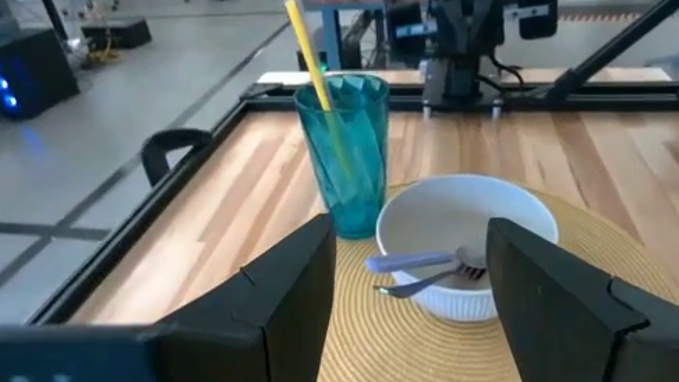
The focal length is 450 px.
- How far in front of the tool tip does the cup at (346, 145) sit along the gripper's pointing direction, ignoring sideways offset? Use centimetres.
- ~31.4 centimetres
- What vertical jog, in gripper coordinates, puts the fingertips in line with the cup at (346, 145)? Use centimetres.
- down by 7.8 centimetres
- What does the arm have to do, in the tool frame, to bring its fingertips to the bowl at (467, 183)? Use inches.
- right by 3.0 inches, down by 4.8 inches, forward by 12.9 inches
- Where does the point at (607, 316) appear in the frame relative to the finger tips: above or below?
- below
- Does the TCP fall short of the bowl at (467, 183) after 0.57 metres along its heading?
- no
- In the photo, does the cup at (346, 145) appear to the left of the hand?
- yes
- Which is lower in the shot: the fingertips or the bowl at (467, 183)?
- the fingertips
